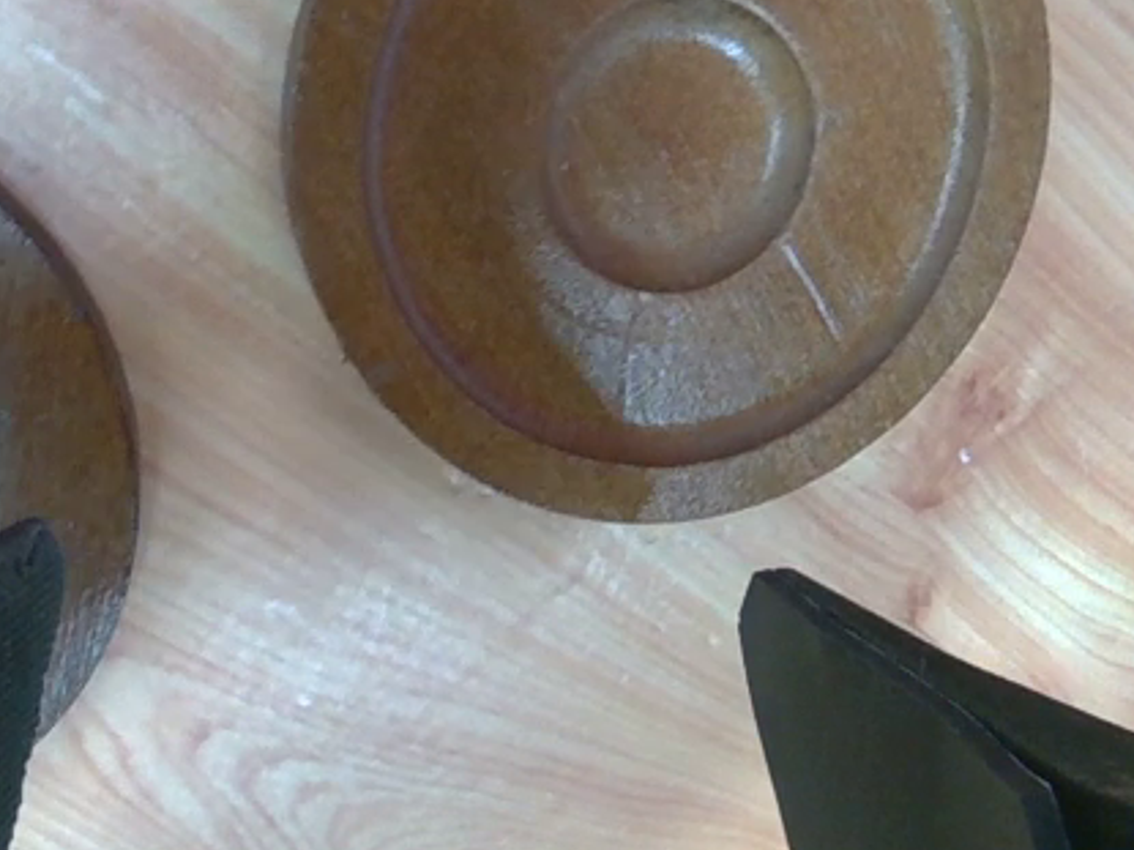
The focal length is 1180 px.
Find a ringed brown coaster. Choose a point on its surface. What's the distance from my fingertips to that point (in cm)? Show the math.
Where the fingertips would meet: pixel (397, 591), depth: about 14.9 cm
Ringed brown coaster: pixel (668, 88), depth: about 16.4 cm
Ahead = object depth - fingertip depth = 16.4 - 14.9 = 1.5 cm
Right of the fingertips: about 3.7 cm
Down from the fingertips: about -6.8 cm
Total distance = sqrt(ahead^2 + right^2 + down^2) = sqrt(1.5^2 + 3.7^2 + (-6.8)^2) = 7.9 cm
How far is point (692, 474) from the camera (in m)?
0.176
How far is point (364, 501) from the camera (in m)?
0.180
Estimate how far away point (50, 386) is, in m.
0.159
